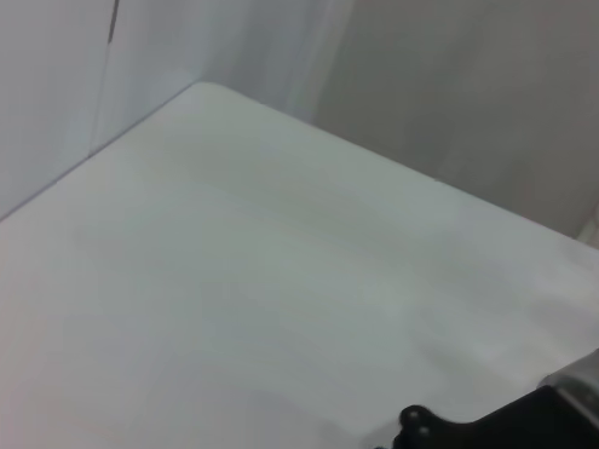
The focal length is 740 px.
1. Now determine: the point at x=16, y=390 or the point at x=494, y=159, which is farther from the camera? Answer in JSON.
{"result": "point at x=494, y=159"}
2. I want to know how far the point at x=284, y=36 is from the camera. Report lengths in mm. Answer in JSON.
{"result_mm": 1088}
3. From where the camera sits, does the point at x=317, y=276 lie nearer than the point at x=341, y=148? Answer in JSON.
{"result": true}
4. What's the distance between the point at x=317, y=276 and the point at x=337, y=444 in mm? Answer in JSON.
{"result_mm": 161}
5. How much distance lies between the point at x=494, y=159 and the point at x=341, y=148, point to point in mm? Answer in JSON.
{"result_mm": 1032}
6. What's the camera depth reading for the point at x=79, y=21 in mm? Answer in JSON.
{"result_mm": 484}
